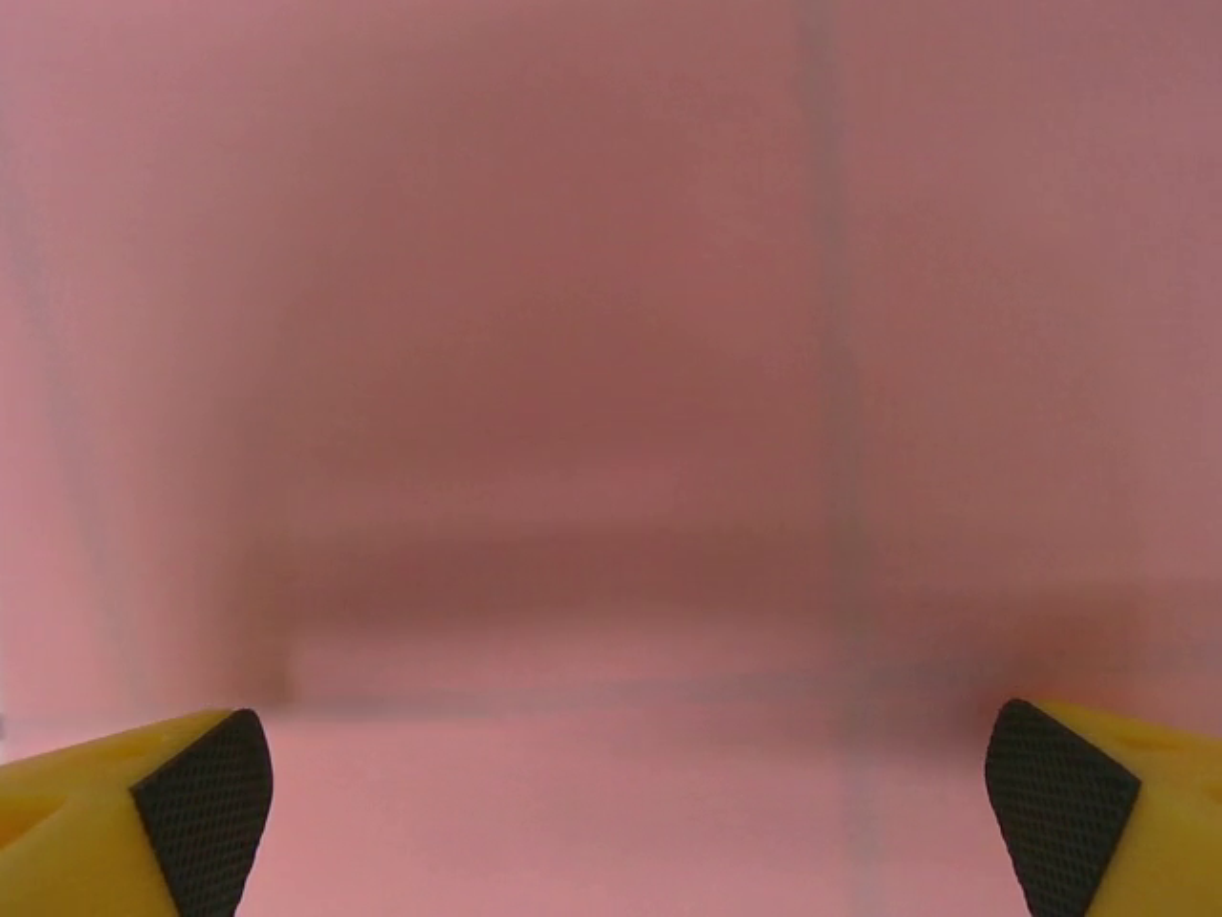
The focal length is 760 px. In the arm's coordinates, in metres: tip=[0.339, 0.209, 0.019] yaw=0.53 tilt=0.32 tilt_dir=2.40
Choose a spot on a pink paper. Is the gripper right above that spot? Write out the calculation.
Pink paper: at (611, 381)
Where the gripper would land: (632, 711)
Gap right in the image ≈ -0.001 m
Gap up in the image ≈ 0.045 m
Image right, in the arm's axes = (cos(yaw), sin(yaw)) = (cos(0.53), sin(0.53)) = (0.863, 0.506)
Image up, in the arm's axes = (-sin(yaw), cos(yaw)) = (-0.506, 0.863)
Move = gap right × image right + gap up × image up = -0.001 × (0.863, 0.506) + 0.045 × (-0.506, 0.863) = (-0.024, 0.038) m
Target = tip + move = (0.339, 0.209) + (-0.024, 0.038) = (0.315, 0.247) m
Length of the move = √((-0.024)² + 0.038²) = 0.045 m
Lined up (within 0.02 m)? 0.045 ≥ 0.02, so no
